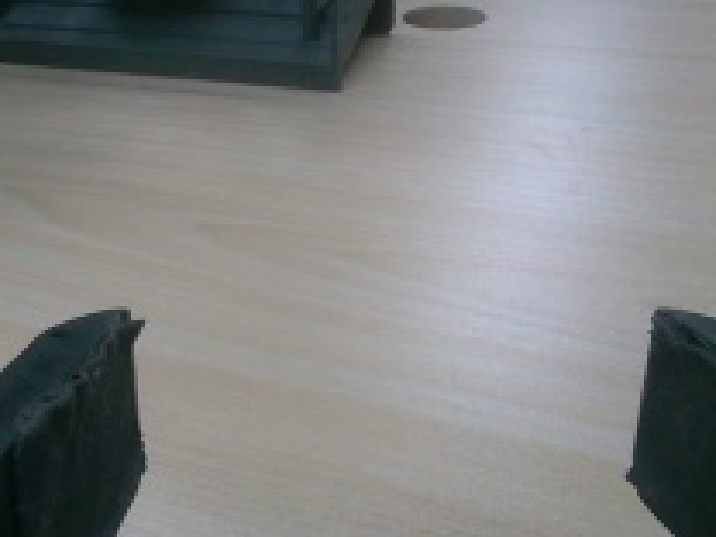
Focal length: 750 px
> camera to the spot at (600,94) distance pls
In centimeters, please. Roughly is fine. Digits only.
36
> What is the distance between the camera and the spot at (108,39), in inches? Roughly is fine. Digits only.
15
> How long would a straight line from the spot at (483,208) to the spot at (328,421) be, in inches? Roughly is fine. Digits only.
5
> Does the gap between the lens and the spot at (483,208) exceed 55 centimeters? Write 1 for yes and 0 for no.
0
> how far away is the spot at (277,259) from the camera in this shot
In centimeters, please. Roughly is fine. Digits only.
24
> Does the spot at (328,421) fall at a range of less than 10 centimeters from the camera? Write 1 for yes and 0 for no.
0
